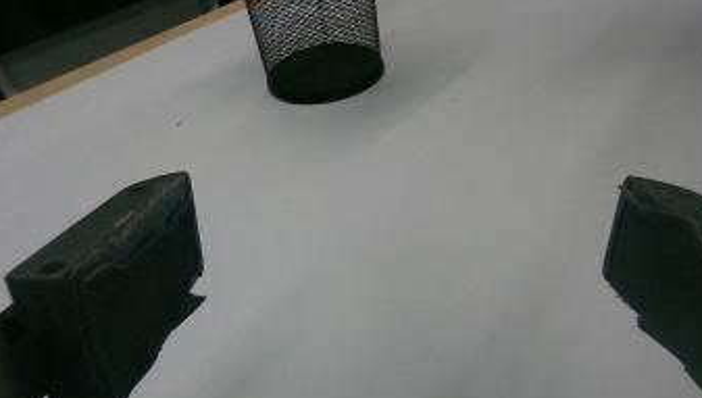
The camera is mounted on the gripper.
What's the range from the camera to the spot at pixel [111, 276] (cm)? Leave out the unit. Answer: 7
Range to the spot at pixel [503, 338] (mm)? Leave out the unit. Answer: 151
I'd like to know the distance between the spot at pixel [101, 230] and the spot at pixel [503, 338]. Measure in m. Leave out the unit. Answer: 0.13
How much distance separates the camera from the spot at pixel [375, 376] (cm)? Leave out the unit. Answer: 15
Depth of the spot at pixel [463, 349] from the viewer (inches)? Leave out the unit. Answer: 6
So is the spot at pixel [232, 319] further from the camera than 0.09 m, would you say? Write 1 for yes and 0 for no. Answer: 1
